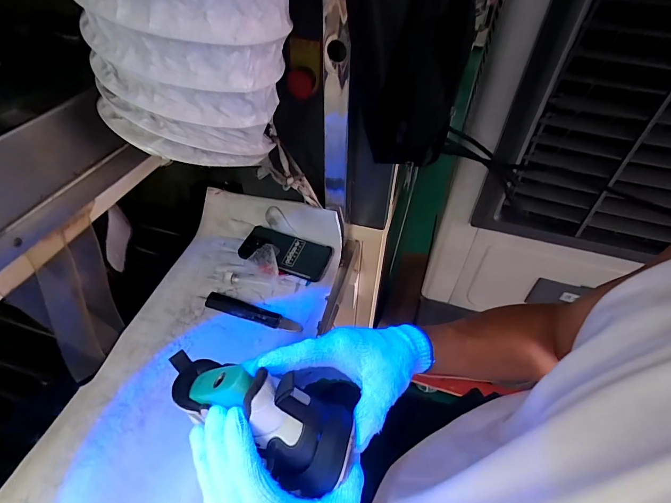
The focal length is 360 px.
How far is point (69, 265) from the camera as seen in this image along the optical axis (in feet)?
1.500

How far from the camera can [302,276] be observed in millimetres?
646

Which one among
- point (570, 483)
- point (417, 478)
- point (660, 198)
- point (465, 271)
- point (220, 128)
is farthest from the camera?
point (465, 271)

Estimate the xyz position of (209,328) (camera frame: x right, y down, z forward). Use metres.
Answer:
(-0.206, 0.126, 0.584)

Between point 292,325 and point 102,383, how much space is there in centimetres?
28.1

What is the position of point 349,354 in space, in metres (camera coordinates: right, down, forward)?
(0.013, 0.100, 0.349)

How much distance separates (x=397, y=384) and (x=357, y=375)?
41 millimetres

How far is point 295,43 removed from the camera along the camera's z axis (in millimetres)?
488

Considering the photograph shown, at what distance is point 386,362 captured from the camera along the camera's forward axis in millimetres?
363

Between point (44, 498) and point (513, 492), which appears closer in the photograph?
point (513, 492)

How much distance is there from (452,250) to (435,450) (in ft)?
1.519

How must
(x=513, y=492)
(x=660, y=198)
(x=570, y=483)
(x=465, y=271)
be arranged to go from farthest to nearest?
1. (x=465, y=271)
2. (x=660, y=198)
3. (x=513, y=492)
4. (x=570, y=483)

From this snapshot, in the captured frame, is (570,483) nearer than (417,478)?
Yes

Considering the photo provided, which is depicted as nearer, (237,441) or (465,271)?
(237,441)

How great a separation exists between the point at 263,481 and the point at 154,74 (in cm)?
38.3

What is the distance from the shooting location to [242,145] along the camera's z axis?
45.2 cm

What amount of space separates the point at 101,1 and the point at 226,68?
111 mm

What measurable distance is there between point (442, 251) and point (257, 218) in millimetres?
412

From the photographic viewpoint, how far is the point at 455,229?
74.8 cm

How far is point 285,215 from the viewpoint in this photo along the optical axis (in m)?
0.718

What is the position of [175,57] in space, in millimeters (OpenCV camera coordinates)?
(-155, -187, 346)

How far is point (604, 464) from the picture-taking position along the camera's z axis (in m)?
0.201

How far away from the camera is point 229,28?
0.336 metres
